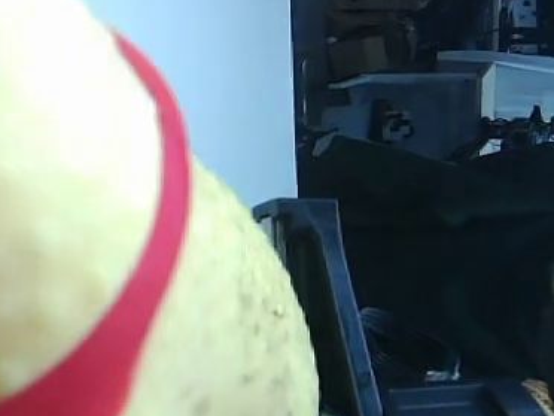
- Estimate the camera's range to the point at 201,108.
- 58.9 cm
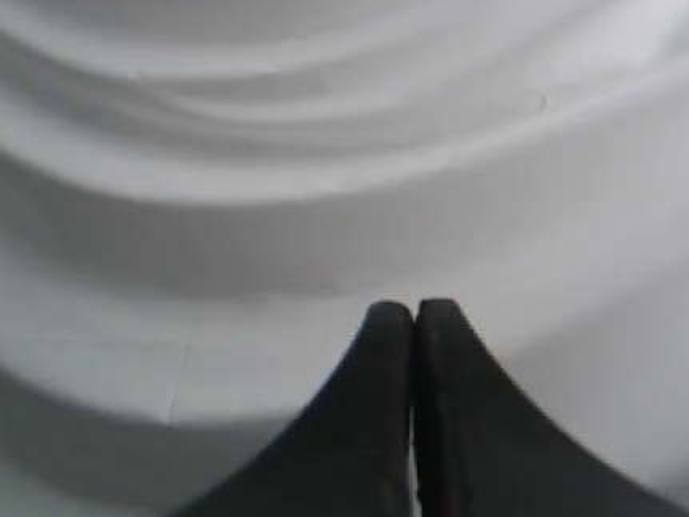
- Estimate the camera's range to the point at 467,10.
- 92.9 cm
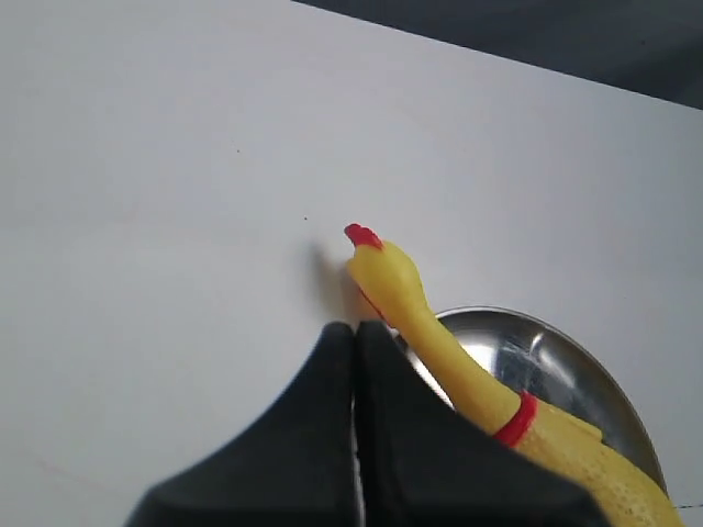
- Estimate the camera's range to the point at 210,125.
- 42.0 cm
